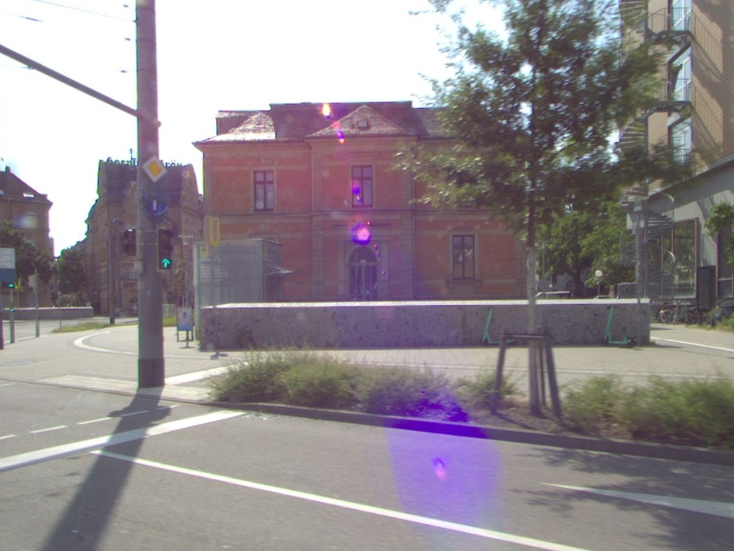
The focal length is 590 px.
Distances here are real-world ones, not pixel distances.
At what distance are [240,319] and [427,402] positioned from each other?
12.1 m

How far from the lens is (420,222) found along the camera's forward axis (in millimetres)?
36597

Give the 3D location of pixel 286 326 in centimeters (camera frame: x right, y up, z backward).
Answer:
(-264, -162, -1950)

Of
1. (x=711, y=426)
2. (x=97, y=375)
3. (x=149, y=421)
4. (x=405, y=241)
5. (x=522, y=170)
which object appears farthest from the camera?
(x=405, y=241)

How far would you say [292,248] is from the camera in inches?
1462

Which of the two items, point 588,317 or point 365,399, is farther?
point 588,317

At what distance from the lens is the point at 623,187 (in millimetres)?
7981

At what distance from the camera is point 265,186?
1482 inches

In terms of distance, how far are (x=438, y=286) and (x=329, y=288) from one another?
6704mm

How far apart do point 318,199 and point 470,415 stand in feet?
96.1

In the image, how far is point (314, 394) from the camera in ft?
30.3

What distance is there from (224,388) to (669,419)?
6.96 metres

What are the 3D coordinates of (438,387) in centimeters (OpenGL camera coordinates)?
(109, -165, -890)

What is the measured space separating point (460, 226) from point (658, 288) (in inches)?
462

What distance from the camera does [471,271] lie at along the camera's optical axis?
41.4 m

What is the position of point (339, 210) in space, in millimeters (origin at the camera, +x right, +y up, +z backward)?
(-1612, 3732, -36246)

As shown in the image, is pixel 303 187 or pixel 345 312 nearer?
pixel 345 312

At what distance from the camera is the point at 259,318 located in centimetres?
1970

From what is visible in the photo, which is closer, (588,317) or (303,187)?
(588,317)

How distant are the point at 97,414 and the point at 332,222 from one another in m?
27.7

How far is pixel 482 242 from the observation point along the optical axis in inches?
1427

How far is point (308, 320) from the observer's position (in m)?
19.4

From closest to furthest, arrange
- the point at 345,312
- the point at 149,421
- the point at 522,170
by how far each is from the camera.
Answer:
1. the point at 522,170
2. the point at 149,421
3. the point at 345,312
